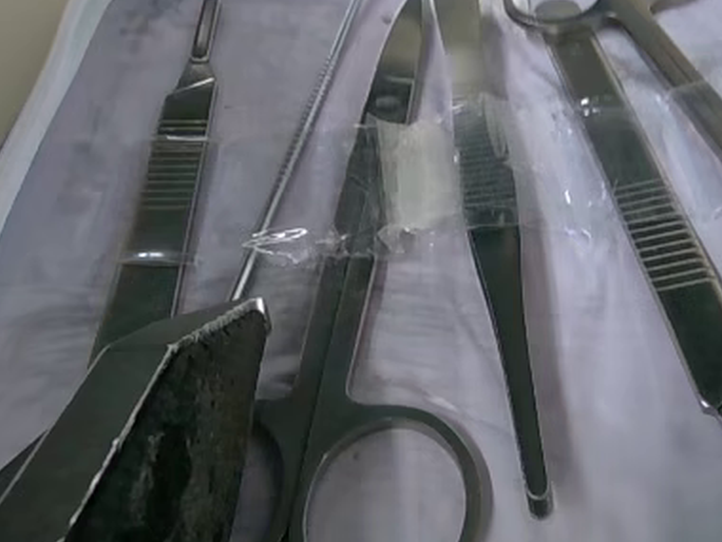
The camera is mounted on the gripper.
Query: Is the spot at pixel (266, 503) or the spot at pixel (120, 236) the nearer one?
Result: spot at pixel (266, 503)
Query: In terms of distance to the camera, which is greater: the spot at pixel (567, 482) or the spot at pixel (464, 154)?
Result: spot at pixel (464, 154)
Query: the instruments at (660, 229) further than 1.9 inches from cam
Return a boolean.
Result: True
